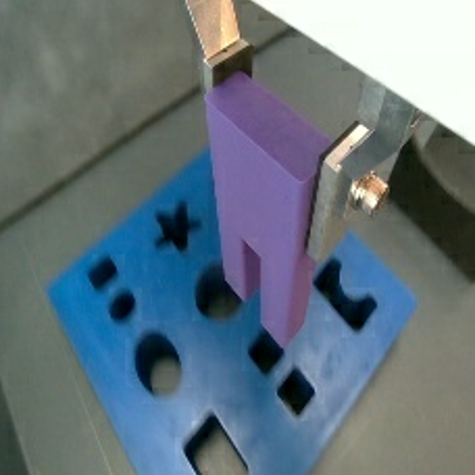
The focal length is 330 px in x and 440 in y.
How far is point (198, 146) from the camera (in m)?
0.414
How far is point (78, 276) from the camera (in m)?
0.286
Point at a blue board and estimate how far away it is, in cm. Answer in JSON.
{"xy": [142, 296], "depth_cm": 27.7}
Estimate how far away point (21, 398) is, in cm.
29.2
